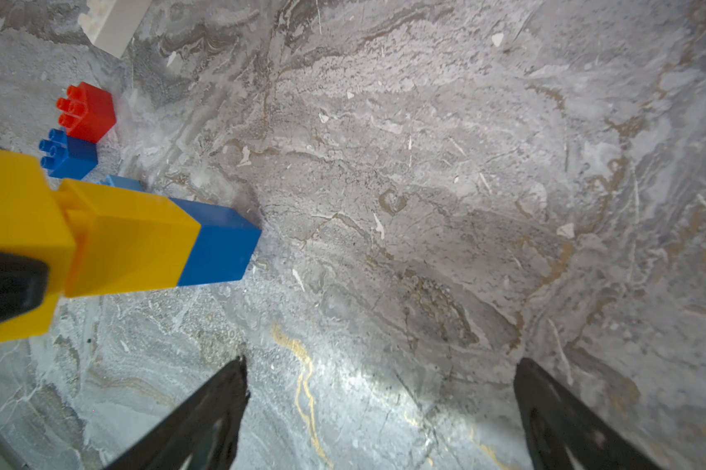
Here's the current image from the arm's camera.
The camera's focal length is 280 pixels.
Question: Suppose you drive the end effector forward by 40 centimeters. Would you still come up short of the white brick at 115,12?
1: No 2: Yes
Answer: 1

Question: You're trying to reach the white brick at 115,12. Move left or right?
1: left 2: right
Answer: 1

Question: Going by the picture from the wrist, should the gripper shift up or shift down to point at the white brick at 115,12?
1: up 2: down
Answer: 1

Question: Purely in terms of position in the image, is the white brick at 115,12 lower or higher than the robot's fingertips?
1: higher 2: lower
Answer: 1

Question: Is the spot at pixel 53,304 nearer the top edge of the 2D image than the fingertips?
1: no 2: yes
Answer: 2

